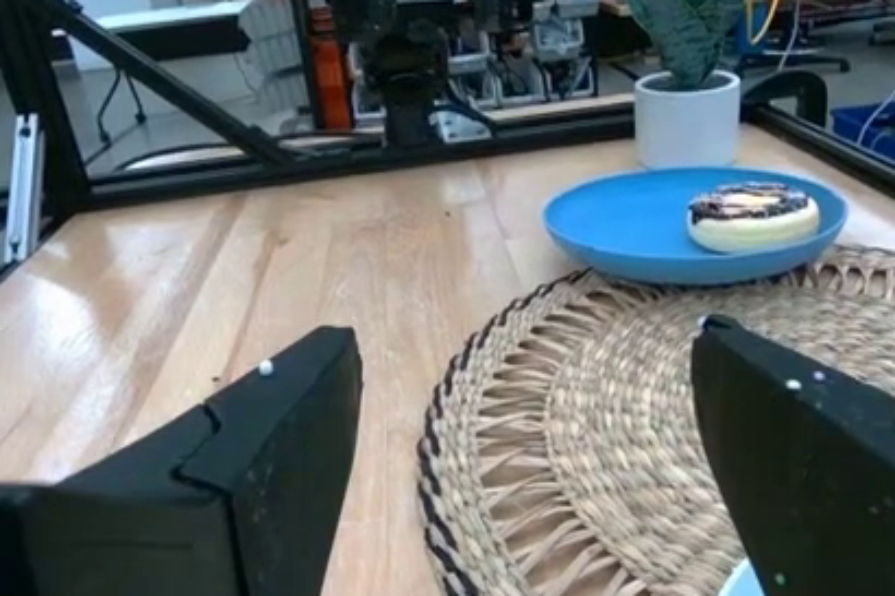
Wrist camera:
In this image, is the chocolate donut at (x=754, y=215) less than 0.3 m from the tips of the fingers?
No.
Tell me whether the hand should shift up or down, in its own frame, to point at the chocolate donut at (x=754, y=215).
Down.
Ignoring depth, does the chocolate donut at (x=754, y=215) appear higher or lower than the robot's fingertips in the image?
Higher.
